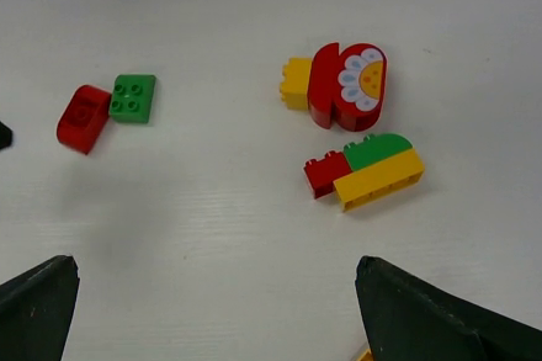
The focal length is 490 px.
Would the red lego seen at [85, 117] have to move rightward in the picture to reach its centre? Yes
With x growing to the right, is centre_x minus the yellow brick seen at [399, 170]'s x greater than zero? No
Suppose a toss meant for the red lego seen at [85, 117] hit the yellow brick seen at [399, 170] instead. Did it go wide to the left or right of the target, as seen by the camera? Right
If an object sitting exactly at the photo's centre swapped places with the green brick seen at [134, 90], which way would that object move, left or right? Left
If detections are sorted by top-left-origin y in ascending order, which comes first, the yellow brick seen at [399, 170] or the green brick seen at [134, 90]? The green brick
